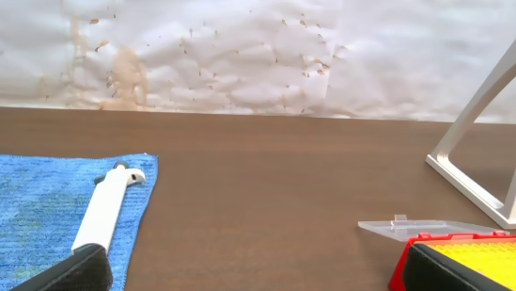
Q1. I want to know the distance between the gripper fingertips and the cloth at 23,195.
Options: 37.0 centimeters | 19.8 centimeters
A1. 37.0 centimeters

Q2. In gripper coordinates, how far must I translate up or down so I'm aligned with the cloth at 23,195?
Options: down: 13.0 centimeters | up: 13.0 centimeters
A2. down: 13.0 centimeters

